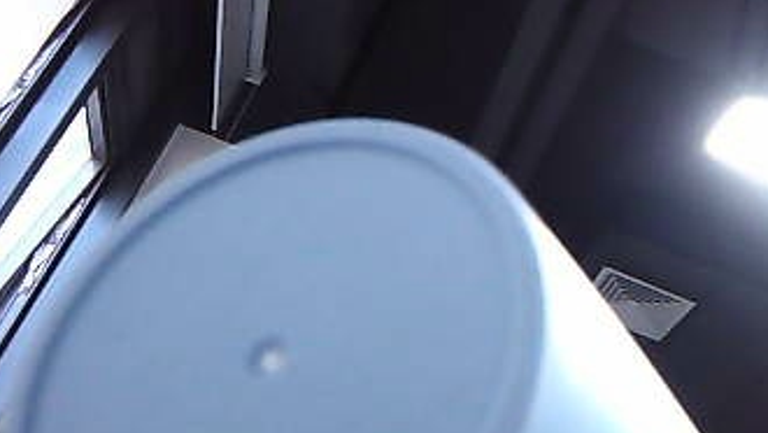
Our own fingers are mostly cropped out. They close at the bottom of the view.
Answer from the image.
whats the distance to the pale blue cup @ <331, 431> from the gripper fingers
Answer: About 51 millimeters.
